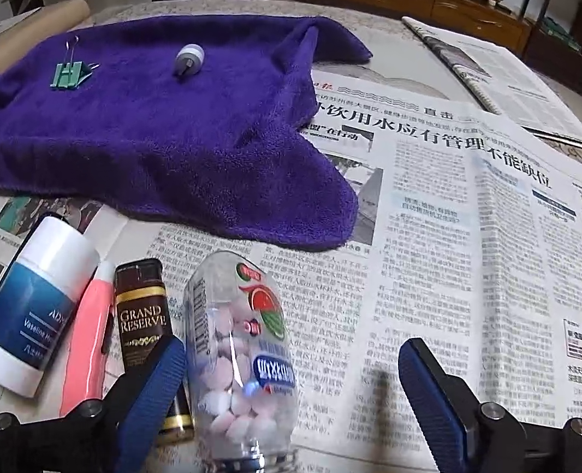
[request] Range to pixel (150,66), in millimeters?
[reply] Roughly 264 mm.
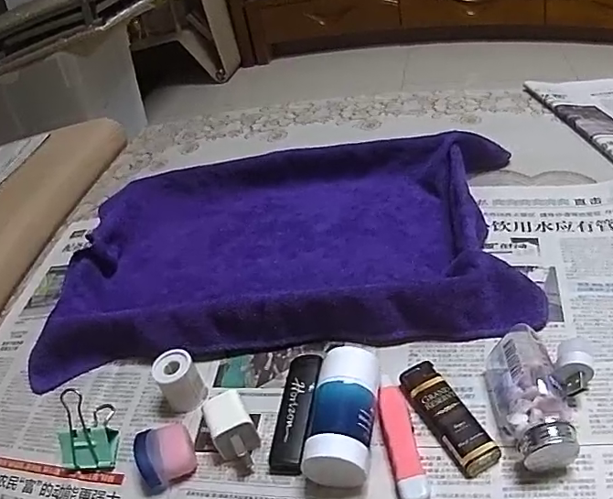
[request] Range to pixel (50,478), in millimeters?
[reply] Roughly 340 mm.
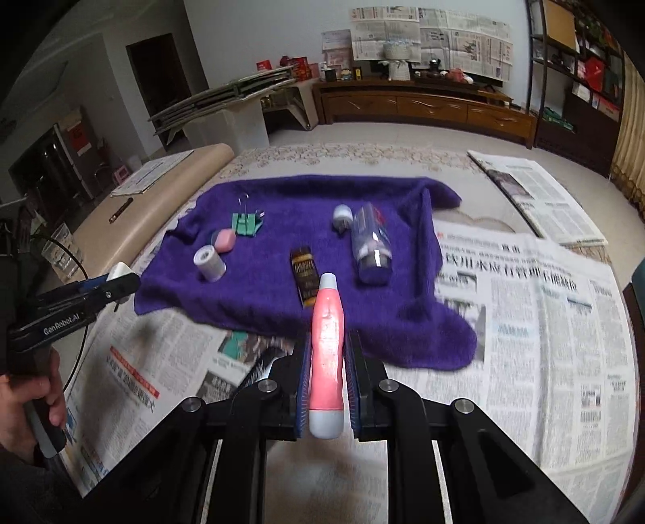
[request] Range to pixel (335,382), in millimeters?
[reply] Roughly 104 mm.
